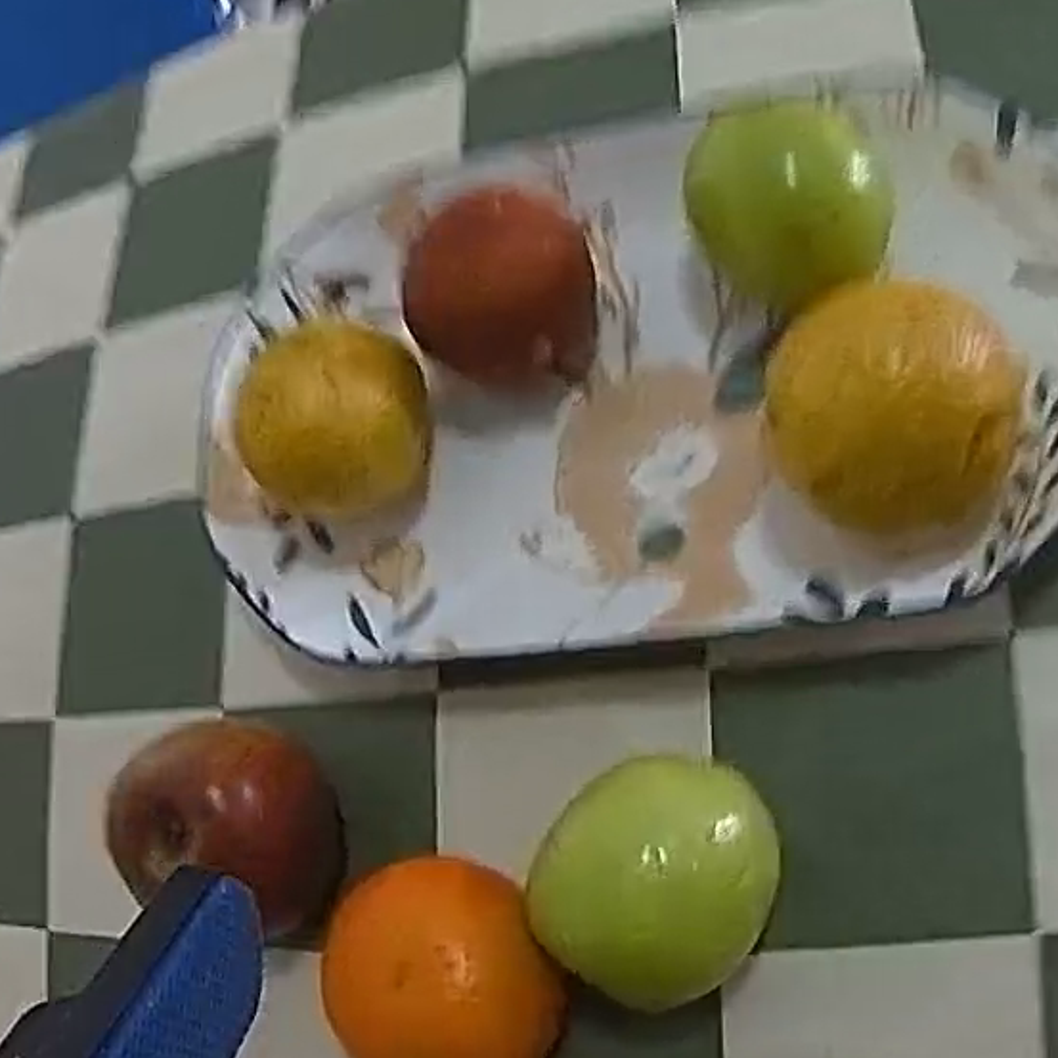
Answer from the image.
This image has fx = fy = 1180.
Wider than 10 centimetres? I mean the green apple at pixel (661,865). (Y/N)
N

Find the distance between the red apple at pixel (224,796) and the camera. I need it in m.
0.288

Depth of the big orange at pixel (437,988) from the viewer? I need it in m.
0.261

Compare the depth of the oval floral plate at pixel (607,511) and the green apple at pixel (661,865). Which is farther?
oval floral plate

